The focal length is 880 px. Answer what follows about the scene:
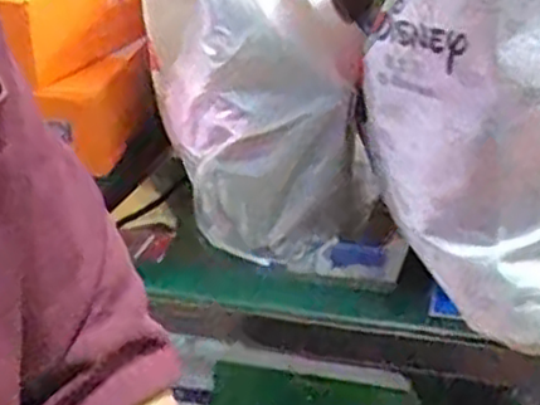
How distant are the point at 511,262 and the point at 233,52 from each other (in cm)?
24.6

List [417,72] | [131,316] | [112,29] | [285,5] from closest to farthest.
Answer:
[131,316], [417,72], [285,5], [112,29]

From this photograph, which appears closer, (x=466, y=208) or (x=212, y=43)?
(x=466, y=208)

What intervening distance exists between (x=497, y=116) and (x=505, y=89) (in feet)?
0.06

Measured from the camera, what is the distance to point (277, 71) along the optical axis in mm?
633

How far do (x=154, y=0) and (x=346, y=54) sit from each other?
0.523 ft

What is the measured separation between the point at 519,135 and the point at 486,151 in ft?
0.08

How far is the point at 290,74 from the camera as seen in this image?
2.073ft

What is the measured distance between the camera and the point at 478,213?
22.13 inches

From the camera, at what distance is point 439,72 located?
537mm

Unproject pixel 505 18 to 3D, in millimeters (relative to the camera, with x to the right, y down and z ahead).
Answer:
(142, -111, 521)

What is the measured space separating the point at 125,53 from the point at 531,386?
465 mm

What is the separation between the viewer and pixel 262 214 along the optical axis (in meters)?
0.69

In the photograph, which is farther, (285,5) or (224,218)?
(224,218)

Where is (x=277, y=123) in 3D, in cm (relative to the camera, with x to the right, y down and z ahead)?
(0.6, -5.7, 64.5)

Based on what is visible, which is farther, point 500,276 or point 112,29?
point 112,29

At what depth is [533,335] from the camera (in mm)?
579

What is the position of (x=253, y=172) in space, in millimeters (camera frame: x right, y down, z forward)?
(-12, -22, 673)

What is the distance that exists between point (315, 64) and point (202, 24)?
0.09m

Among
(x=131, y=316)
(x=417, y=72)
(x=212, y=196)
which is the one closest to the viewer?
(x=131, y=316)

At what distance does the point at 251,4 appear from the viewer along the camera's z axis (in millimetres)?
620

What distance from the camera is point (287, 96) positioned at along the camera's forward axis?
0.64 m

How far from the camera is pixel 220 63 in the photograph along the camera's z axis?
25.52 inches
